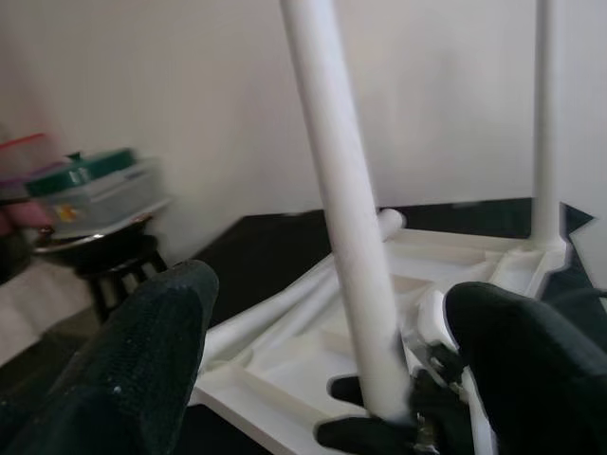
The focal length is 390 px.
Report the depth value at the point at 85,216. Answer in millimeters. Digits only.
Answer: 931
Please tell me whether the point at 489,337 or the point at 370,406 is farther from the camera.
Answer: point at 370,406
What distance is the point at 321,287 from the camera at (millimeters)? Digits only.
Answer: 537
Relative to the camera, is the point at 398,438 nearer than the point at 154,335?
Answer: no
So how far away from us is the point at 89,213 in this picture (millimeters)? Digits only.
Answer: 923
